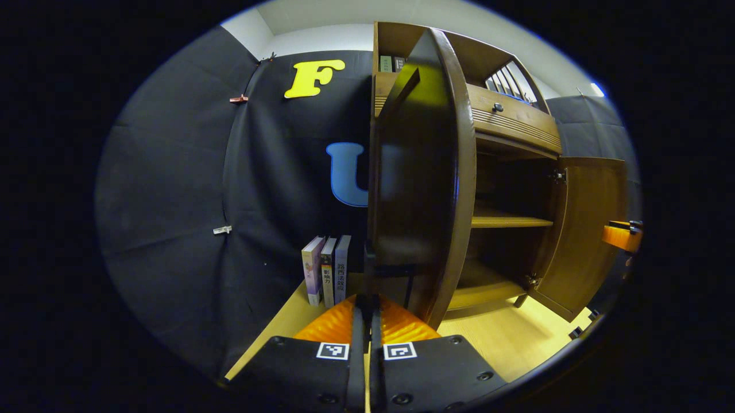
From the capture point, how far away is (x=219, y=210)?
24.90 inches

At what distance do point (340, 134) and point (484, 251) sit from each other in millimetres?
894

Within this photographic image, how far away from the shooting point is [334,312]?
10.3 cm

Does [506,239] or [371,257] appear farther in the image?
[506,239]

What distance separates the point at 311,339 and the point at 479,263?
0.825 metres

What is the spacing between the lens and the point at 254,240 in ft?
2.558

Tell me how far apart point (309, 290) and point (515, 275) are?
2.486ft

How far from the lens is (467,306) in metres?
0.411

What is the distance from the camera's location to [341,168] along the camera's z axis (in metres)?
0.777

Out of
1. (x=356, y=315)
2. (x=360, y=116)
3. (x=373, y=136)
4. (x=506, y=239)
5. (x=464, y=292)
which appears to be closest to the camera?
(x=356, y=315)

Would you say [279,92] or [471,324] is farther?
[279,92]

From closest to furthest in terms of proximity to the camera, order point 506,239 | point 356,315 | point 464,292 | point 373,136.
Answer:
1. point 356,315
2. point 373,136
3. point 464,292
4. point 506,239

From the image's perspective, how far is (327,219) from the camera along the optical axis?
819 mm

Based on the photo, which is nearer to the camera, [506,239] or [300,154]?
[506,239]

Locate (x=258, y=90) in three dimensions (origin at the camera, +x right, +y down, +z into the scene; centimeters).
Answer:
(-56.8, -71.7, 63.8)

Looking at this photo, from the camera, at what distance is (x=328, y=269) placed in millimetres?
518

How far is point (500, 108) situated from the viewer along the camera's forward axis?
27.2 centimetres

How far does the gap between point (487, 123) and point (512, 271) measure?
606mm

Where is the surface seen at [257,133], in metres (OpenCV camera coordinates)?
(-0.518, -0.415, 0.690)

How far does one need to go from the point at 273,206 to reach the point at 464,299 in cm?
87.5

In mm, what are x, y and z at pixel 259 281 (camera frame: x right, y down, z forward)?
(-603, 459, 833)

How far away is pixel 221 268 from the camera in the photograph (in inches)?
24.53

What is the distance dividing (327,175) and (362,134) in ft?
0.851
